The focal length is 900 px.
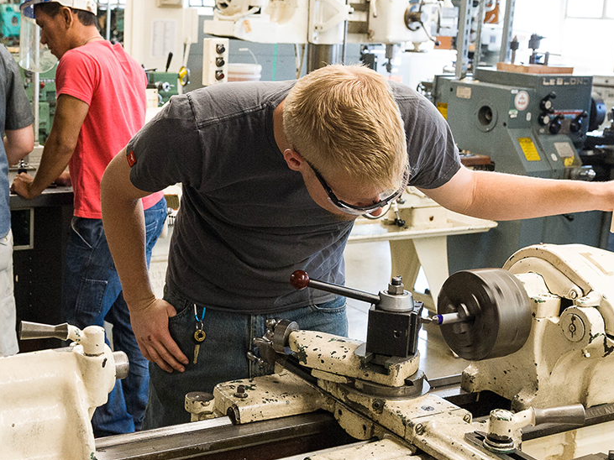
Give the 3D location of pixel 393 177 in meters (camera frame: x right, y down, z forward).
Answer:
(0.10, -0.06, 1.07)

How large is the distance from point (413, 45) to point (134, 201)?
204 centimetres

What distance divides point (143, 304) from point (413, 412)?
21.8 inches

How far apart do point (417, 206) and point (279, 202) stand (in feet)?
6.44

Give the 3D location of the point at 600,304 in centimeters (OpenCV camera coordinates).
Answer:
(37, 10, 120)

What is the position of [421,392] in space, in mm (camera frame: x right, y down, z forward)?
(141, 203, 1143)

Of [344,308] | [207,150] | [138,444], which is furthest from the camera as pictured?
[344,308]

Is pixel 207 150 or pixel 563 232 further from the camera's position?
pixel 563 232

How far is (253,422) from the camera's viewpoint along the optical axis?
1.15 m

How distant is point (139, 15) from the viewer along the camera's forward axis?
476 centimetres

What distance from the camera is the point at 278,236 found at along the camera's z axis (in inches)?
54.1

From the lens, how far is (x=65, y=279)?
2.33m

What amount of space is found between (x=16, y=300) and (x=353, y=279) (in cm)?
214

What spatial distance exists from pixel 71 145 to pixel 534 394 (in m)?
1.46

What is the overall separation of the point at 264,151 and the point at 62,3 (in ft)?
4.18

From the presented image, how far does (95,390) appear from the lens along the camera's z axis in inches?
36.9

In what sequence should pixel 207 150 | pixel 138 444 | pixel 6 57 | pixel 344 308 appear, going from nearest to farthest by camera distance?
pixel 138 444
pixel 207 150
pixel 344 308
pixel 6 57

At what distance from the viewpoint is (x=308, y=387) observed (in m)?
1.23

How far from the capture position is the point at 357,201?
1122mm

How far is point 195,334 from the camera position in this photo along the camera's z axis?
1442 mm

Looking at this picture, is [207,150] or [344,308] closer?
[207,150]

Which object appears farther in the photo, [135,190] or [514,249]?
[514,249]

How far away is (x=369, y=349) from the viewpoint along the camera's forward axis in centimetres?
113
